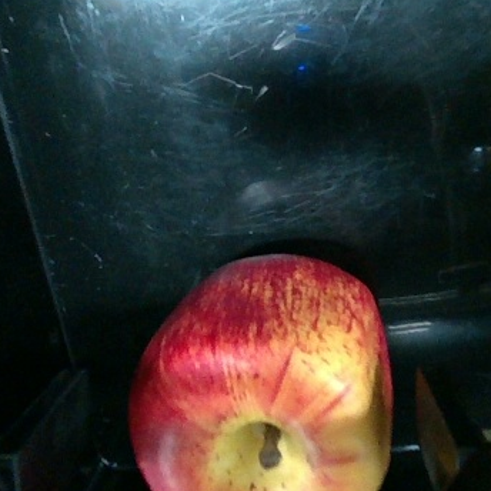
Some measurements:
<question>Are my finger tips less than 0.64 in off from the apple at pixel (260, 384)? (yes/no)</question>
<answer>no</answer>
